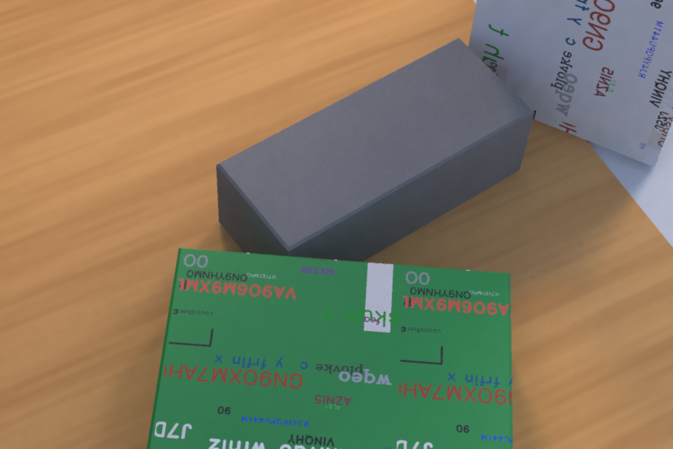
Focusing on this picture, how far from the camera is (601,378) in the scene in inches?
13.57

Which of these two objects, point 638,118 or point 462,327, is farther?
point 638,118

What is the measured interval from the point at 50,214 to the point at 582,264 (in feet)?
0.483

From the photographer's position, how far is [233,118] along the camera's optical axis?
38.9 centimetres

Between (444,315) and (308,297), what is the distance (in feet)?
0.110

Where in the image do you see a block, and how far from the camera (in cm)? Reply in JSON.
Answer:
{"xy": [376, 161], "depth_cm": 34.8}

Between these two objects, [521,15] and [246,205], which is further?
[521,15]

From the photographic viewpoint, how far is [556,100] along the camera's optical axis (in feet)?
1.256

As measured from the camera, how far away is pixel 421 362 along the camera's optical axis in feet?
1.031

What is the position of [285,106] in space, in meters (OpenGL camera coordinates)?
(-0.015, 0.035, -0.393)

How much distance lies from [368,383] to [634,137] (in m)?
0.121

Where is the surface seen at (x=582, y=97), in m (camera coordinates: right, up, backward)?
(0.070, 0.036, -0.377)

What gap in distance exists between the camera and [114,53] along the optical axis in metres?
0.402

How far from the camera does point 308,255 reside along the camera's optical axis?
0.339 m

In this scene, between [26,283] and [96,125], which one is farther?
[96,125]

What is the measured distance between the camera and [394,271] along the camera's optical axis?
329 millimetres

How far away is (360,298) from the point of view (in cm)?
32.4

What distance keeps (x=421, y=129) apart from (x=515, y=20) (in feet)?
0.139
